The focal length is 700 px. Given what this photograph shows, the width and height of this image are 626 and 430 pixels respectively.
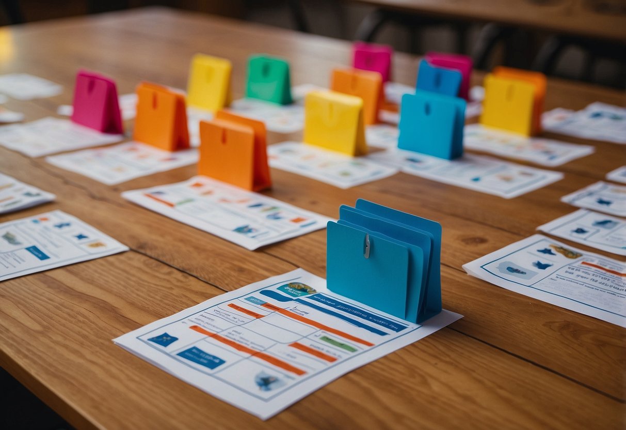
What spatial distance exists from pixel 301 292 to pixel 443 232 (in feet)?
1.02

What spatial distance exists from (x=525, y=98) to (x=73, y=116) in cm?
105

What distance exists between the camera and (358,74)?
169cm

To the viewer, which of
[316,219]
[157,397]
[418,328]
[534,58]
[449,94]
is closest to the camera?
[157,397]

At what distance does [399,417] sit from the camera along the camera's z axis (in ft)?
2.26

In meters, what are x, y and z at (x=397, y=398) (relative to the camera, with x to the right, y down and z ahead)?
(0.09, 0.19, 0.72)

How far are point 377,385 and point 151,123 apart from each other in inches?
37.7

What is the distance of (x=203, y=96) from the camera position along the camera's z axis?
1.79 m

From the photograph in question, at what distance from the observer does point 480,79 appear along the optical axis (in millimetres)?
2160

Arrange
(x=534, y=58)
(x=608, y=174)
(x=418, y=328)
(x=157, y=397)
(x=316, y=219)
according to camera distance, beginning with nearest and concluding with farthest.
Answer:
(x=157, y=397) → (x=418, y=328) → (x=316, y=219) → (x=608, y=174) → (x=534, y=58)

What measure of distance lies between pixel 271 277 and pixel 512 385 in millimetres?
369

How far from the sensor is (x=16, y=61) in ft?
7.22

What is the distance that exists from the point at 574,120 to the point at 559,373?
1.16 metres

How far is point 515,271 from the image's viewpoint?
1.00m

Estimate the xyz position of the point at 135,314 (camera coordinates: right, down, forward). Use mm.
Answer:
(-219, 123, 871)

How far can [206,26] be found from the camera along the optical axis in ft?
9.12

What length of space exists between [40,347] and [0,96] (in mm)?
1253

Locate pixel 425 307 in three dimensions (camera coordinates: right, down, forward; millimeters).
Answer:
(141, 115, 881)

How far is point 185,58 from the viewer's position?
2268 millimetres

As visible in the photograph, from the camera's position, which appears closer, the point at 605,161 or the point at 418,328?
the point at 418,328

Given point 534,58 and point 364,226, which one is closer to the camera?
point 364,226

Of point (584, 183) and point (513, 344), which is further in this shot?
point (584, 183)

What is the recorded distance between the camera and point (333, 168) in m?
1.41
